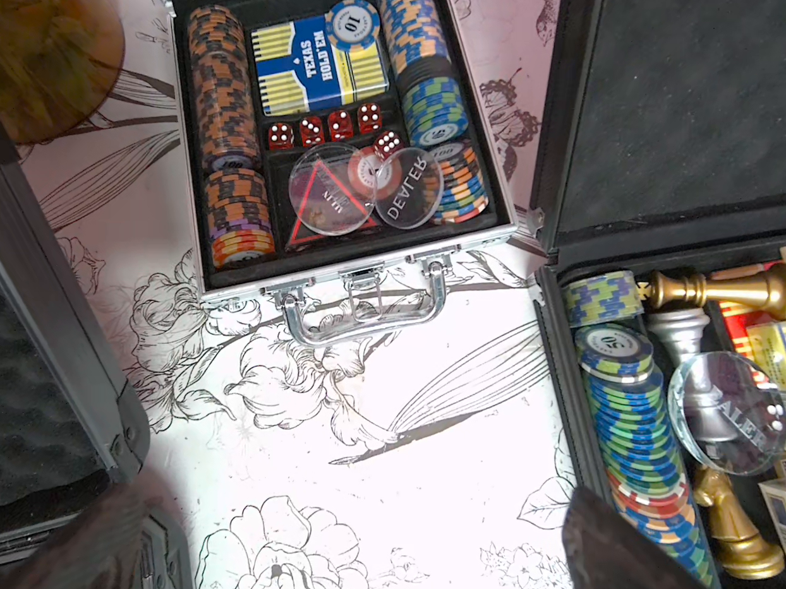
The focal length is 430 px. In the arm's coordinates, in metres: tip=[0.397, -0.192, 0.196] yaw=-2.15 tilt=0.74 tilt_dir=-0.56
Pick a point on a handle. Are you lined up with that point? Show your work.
Handle: pixel (349, 329)
Going straight down, the gripper lands at: (357, 434)
Error right in the image ≈ -0.004 m
Error up in the image ≈ 0.062 m
Image right, in the arm's axes = (cos(yaw), sin(yaw)) = (cos(-2.15), sin(-2.15)) = (-0.547, -0.837)
Image up, in the arm's axes = (-sin(yaw), cos(yaw)) = (0.837, -0.547)
Move = error right * image right + error up * image up = -0.004 * (-0.547, -0.837) + 0.062 * (0.837, -0.547) = (0.054, -0.031) m
New position = tip + move = (0.397, -0.192) + (0.054, -0.031) = (0.451, -0.223) m
Distance to move = sqrt(0.054^2 + (-0.031)^2) = 0.062 m
Lined up (within 0.02 m)? 0.062 >= 0.02, so no
